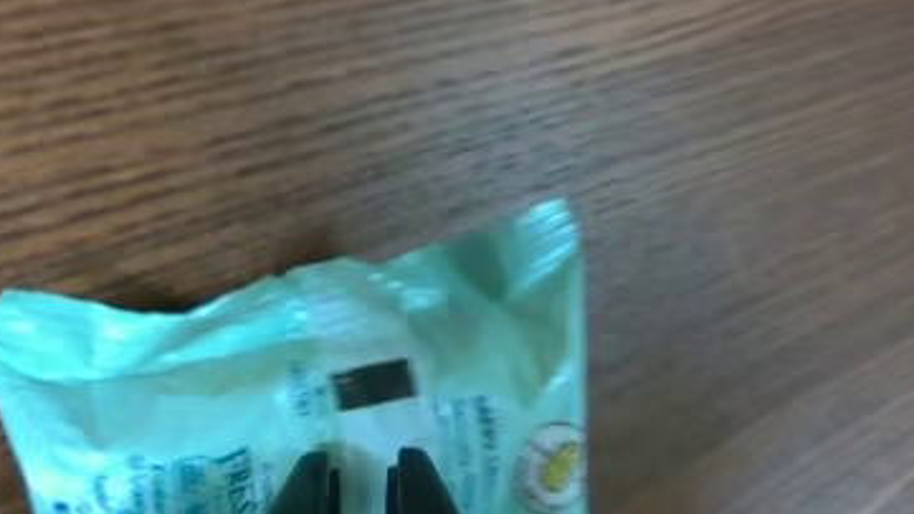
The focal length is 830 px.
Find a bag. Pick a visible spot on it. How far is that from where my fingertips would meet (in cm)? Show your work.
Where the fingertips would meet: at (360, 495), depth ~ 9.5 cm
Bag: at (168, 408), depth ~ 10.6 cm
Forward = object depth - fingertip depth = 10.6 - 9.5 = 1.1 cm
Right of the fingertips ~ -2.5 cm
Down from the fingertips ~ -0.7 cm
Total distance = sqrt(forward**2 + right**2 + down**2) = sqrt(1.1**2 + (-2.5)**2 + (-0.7)**2) = 2.8 cm
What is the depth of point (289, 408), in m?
0.11
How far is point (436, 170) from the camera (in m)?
0.15
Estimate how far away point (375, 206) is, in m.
0.14
